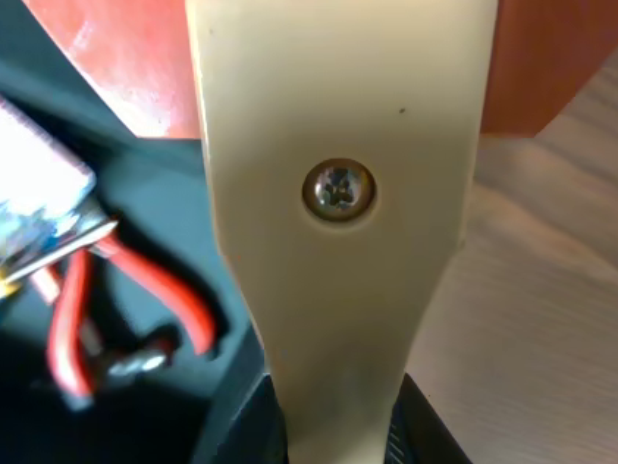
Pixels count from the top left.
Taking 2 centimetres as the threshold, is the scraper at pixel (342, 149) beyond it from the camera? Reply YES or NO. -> YES
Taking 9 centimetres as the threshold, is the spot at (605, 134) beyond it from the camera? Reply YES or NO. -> YES
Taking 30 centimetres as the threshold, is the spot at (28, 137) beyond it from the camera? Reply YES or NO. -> NO
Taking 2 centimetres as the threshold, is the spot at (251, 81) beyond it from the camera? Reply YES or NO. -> YES
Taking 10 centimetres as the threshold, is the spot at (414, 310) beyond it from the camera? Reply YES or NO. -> NO
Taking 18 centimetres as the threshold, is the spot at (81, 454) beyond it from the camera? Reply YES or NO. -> YES
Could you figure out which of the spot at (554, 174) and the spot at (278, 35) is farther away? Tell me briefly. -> Looks like the spot at (554, 174).
